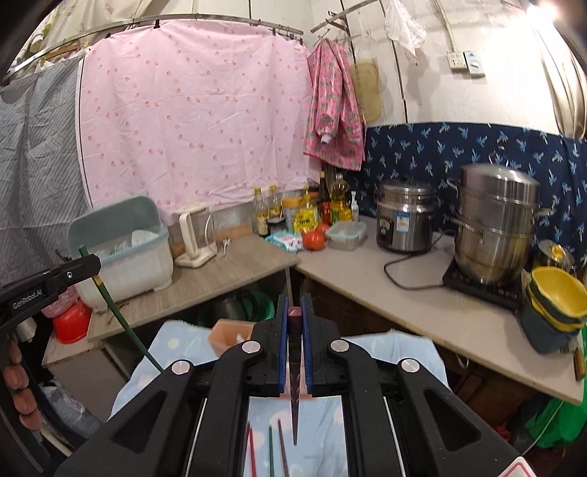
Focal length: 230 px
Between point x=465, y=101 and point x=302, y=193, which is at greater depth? point x=302, y=193
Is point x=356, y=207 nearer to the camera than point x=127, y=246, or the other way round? point x=127, y=246
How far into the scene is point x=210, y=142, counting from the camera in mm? 875
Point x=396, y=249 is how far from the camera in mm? 824
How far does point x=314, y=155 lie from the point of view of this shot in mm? 1090
